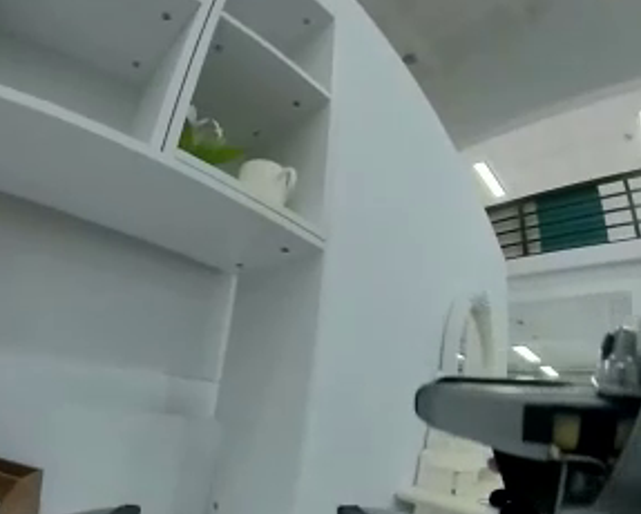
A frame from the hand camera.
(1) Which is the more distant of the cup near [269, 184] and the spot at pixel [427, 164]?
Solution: spot at pixel [427, 164]
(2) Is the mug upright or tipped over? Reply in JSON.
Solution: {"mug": "upright"}
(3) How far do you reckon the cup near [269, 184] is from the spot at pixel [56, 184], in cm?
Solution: 31.1
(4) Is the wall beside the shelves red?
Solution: No, the wall beside the shelves is white.
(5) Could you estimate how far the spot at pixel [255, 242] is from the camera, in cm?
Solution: 55.5
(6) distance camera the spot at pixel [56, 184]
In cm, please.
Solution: 39.2
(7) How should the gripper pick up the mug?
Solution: Gently, by its handle or sides
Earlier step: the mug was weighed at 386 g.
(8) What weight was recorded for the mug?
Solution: 386 g
